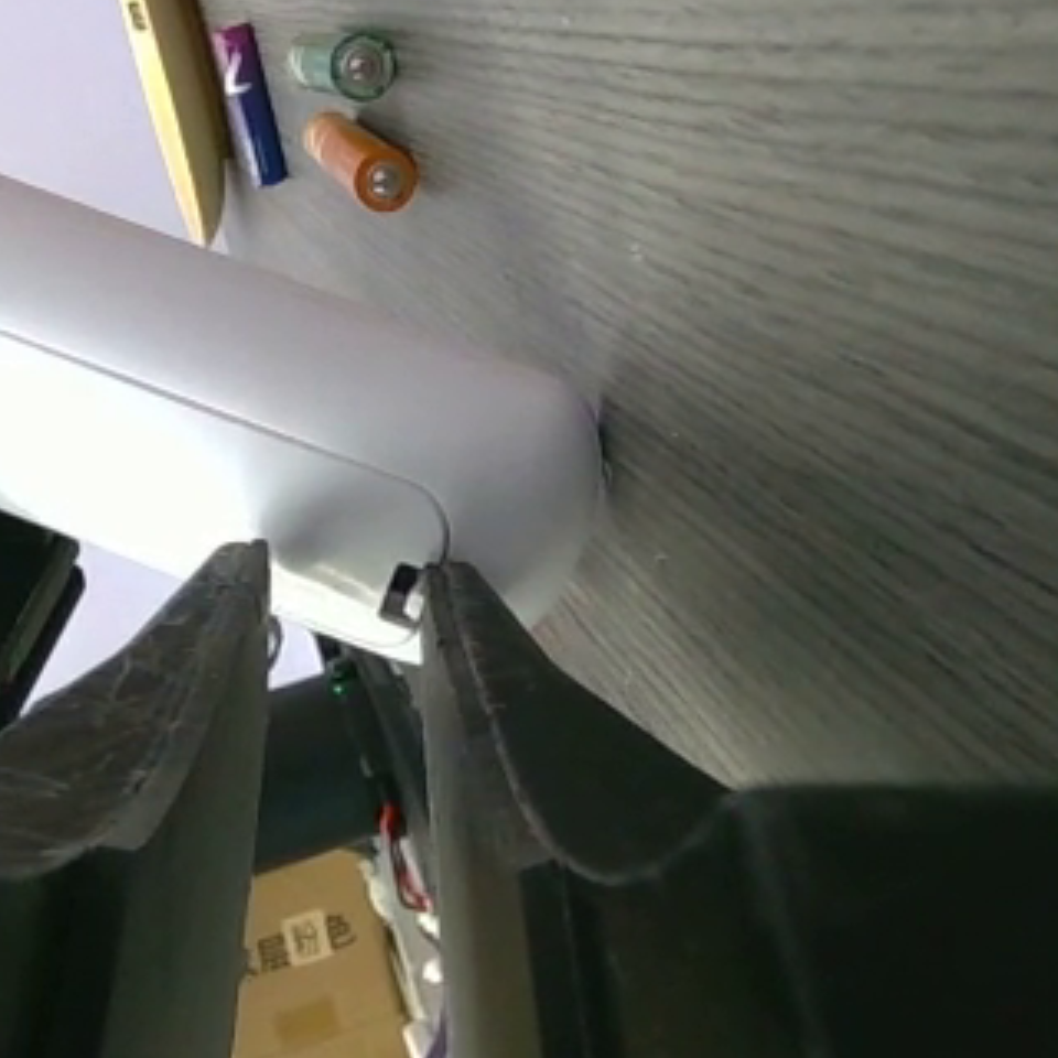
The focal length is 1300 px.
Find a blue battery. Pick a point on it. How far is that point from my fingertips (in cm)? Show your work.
Where the fingertips would meet: pixel (341, 579), depth ≈ 14.9 cm
Blue battery: pixel (246, 94), depth ≈ 33.6 cm
Ahead = object depth − fingertip depth = 33.6 − 14.9 = 18.7 cm
Right of the fingertips ≈ -2.8 cm
Down from the fingertips ≈ -10.3 cm
Distance = √(ahead² + right² + down²) = √(18.7² + (-2.8)² + (-10.3)²) = 21.5 cm
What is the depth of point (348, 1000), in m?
0.964
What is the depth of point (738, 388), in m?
0.111
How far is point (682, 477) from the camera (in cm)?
13.1
